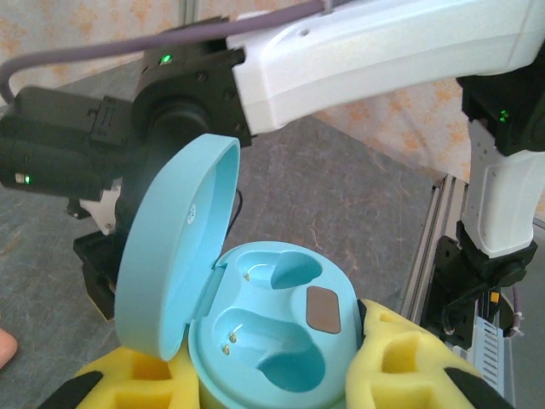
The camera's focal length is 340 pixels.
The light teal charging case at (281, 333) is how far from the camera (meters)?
0.077 meters
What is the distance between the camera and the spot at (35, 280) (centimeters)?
38.0 centimeters
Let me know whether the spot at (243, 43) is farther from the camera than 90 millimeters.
Yes
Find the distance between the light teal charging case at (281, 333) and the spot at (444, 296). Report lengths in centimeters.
50.4 centimeters
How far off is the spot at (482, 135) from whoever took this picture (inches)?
11.3 inches
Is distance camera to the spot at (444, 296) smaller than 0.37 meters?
No
